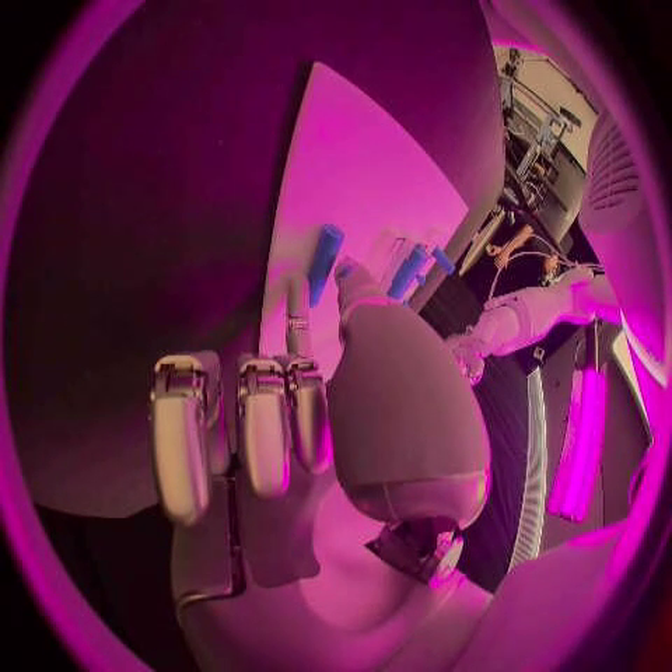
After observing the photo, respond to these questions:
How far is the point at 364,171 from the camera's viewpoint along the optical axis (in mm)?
104

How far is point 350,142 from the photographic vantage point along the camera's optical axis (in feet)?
0.276

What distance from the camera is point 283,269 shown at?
12.0 cm

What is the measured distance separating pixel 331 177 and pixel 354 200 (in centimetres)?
2.9

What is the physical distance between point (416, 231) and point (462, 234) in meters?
0.332

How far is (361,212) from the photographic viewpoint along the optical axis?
0.424ft

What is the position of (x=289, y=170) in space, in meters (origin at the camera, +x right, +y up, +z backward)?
(-0.021, 0.065, -0.078)

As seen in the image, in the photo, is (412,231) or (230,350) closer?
(230,350)

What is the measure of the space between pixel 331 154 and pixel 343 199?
0.029 m

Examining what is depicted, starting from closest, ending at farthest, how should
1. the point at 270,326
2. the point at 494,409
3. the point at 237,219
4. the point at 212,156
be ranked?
the point at 212,156 < the point at 237,219 < the point at 270,326 < the point at 494,409

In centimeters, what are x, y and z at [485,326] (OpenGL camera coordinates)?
(35.8, 1.4, -35.4)

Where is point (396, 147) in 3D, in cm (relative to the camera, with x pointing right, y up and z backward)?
(4.6, 10.6, -10.3)

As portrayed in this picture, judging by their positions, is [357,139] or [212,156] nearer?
[212,156]

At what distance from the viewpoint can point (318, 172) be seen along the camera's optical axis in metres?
0.088

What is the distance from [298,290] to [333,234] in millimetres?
38

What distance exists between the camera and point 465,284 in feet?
5.971

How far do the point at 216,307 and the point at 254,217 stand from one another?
2.09 inches

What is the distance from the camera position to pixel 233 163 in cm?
6.1

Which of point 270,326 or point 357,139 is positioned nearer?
point 357,139

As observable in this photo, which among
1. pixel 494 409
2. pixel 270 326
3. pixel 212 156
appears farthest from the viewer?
pixel 494 409

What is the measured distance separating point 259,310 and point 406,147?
0.489 feet

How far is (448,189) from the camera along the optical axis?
0.617ft

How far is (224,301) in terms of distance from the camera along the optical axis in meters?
0.109
